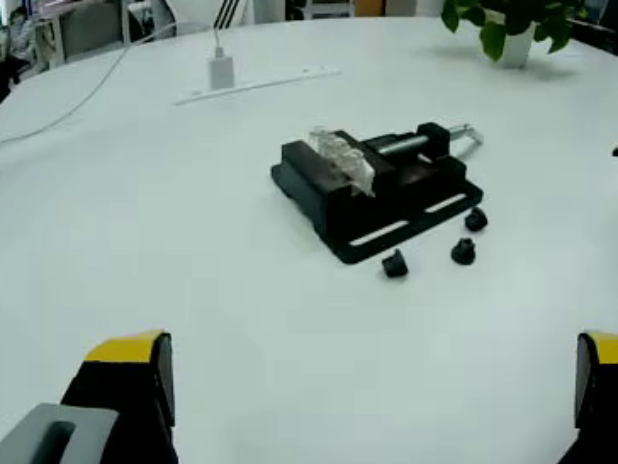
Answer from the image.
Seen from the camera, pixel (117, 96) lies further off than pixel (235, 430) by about 0.384 metres.
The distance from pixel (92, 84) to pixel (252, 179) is 0.573 metres.
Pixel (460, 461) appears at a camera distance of 0.139 metres.
